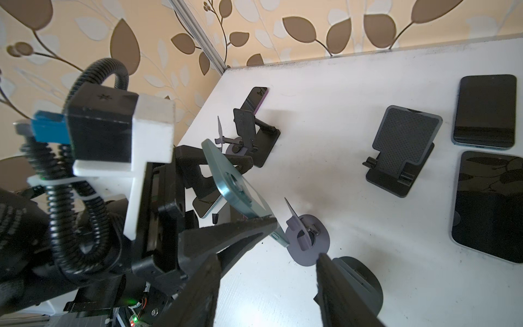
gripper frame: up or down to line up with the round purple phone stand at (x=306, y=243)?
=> down
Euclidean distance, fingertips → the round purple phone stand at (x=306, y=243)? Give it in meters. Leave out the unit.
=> 0.27
